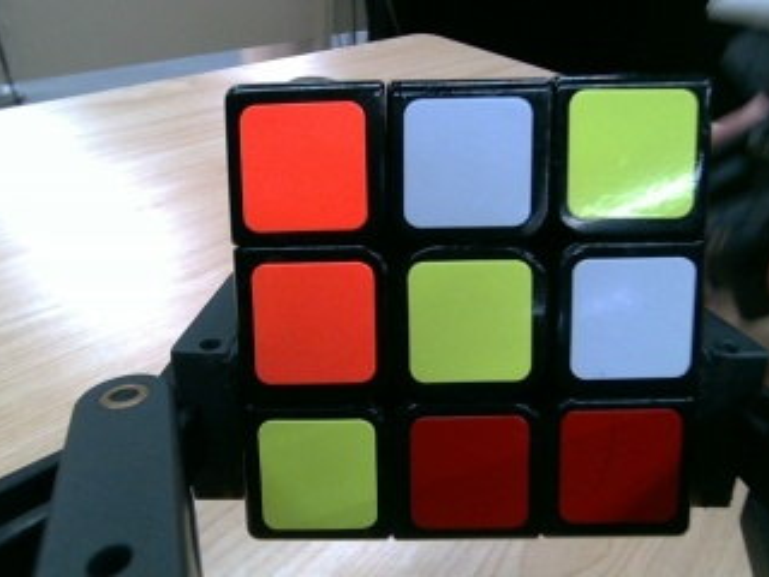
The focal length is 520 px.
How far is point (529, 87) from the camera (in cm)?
6.4
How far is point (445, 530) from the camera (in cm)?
7.4
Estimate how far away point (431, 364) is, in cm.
7.0
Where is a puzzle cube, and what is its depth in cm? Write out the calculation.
Location: (467, 308)
Edge pixels: (238, 311), (700, 305)
Span in the image = sqrt((700 - 238)**2 + (311 - 305)**2) = 462 px
Real span ~ 6.1 cm
Depth = focal length * real span / span in the image = 520 * 6.1 / 462 = 6.9 cm
